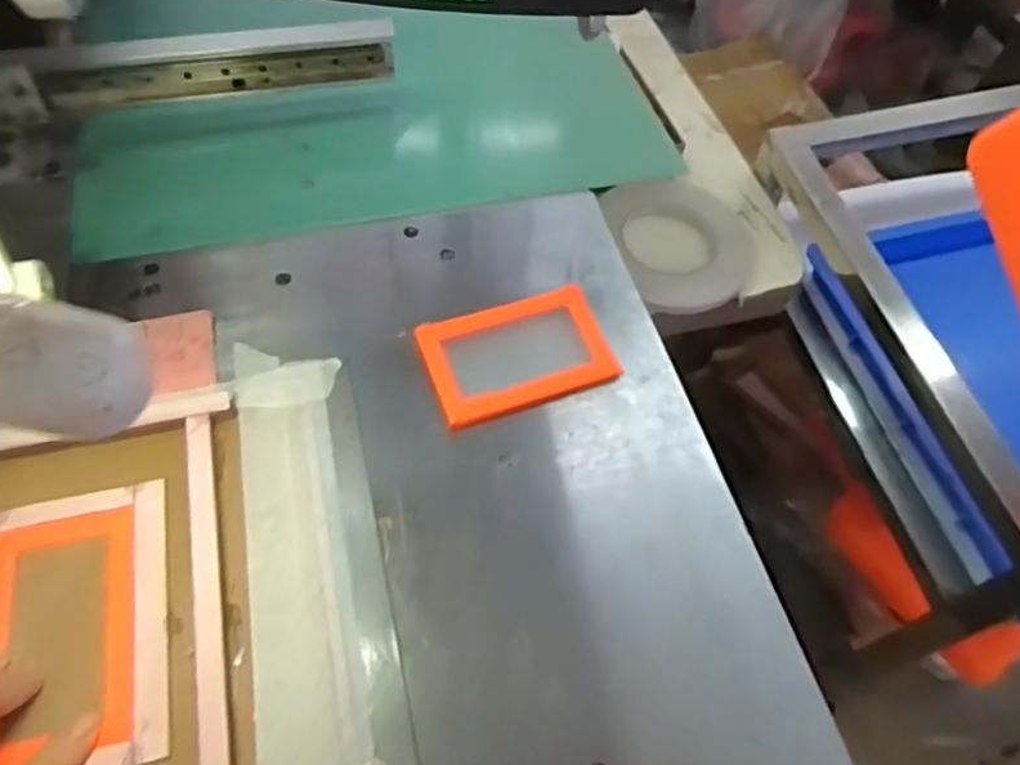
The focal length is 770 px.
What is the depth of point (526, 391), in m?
0.44
